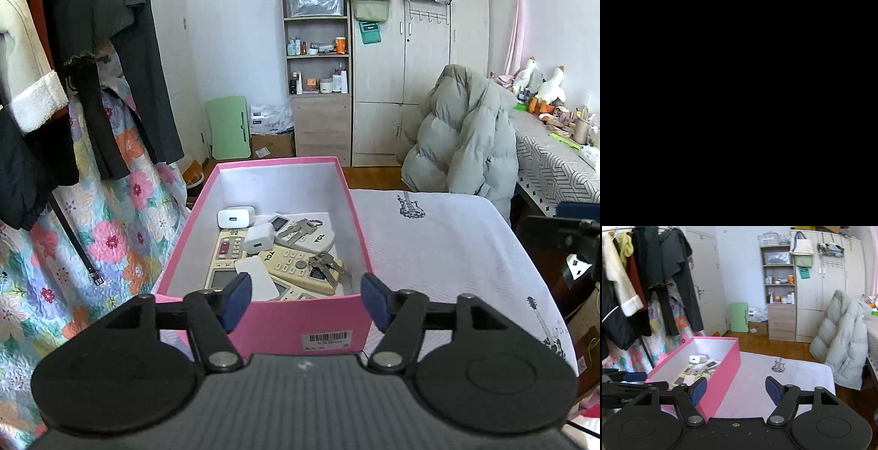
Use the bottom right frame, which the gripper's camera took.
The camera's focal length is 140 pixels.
What's the distance to the box seen at <725, 373> from the camera position in centimeters? Answer: 39.5
Is the surface at <683, 346> or is the surface at <842, 271> the farther one from the camera? Answer: surface at <842, 271>
Quick check: how far is the surface at <738, 387> from the box seen at <725, 373> in centimeters? Answer: 7.4
For this image, determine the depth of the surface at <841, 384>. (Unit: centimeters) Answer: 79.7
